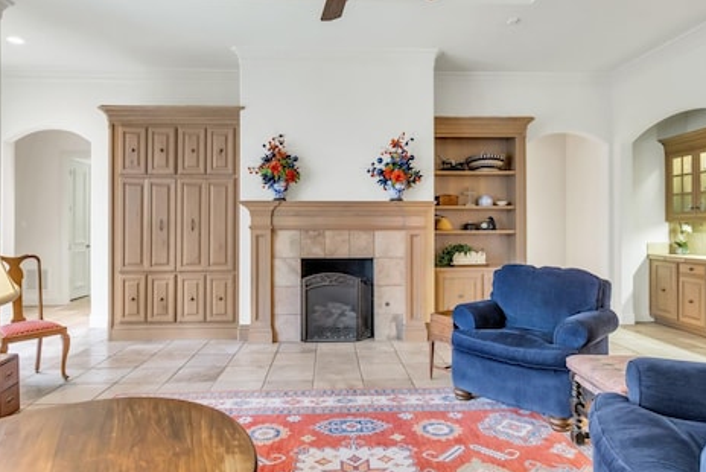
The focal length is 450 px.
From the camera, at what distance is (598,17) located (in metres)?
4.08

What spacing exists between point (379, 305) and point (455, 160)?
2116 millimetres

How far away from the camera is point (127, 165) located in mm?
4970

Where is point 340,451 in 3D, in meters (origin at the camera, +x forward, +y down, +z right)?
(2.47, 1.16, -0.07)

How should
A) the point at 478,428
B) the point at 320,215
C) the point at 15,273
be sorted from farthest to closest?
the point at 320,215
the point at 15,273
the point at 478,428

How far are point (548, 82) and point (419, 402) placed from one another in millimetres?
4324

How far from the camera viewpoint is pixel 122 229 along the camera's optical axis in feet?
16.4

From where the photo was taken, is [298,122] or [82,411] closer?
[82,411]

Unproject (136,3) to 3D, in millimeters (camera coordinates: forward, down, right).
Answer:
(3721, -1949, -1821)

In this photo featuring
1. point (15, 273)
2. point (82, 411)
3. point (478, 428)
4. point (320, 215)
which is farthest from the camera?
point (320, 215)

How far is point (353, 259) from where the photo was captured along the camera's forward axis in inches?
198

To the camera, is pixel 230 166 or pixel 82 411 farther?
pixel 230 166

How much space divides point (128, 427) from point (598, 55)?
5605 millimetres

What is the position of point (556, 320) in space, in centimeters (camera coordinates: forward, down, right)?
(315, 58, 140)

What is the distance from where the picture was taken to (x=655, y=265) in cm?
554

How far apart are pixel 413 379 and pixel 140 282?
3214 millimetres

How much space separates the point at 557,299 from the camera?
3169 mm

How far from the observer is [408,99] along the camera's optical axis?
4.89 m

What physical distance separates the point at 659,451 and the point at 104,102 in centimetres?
602

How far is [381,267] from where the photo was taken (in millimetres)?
4859

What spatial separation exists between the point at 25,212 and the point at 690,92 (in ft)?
27.9

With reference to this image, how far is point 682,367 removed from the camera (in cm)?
188

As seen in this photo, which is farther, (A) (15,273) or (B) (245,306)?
(B) (245,306)
